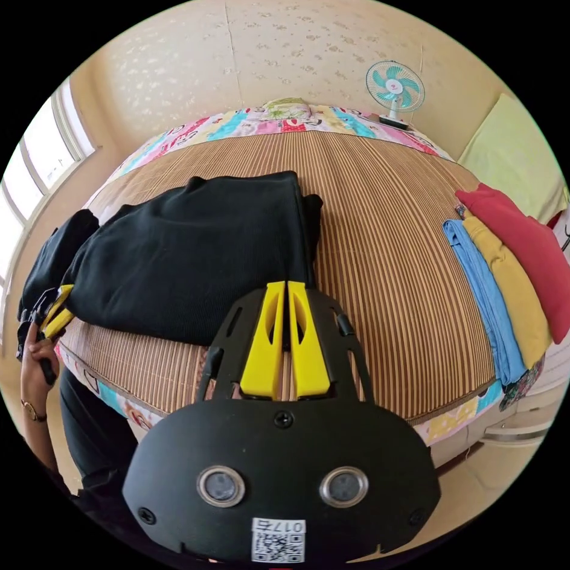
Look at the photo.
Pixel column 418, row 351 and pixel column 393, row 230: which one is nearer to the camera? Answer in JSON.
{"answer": "pixel column 418, row 351"}
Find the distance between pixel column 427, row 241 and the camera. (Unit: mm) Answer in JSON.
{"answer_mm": 246}
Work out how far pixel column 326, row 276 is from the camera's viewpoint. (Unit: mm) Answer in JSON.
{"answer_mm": 221}
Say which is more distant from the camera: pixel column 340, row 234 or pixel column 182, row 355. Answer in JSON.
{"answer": "pixel column 340, row 234"}
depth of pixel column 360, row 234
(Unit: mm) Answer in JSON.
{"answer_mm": 251}
